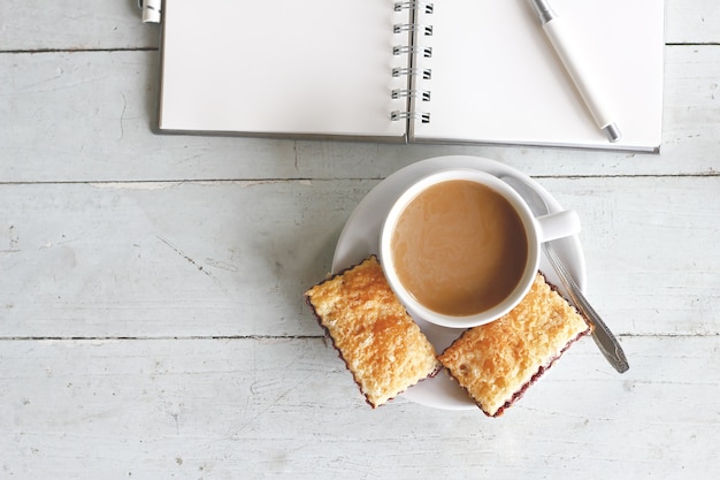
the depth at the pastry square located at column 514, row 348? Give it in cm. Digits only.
61.0
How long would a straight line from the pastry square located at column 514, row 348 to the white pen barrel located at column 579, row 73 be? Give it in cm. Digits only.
16.7
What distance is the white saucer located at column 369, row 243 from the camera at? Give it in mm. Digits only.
632
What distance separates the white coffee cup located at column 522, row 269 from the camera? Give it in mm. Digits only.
596
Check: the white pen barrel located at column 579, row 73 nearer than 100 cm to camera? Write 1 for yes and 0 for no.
1
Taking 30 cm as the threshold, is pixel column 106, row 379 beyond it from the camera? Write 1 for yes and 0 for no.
1
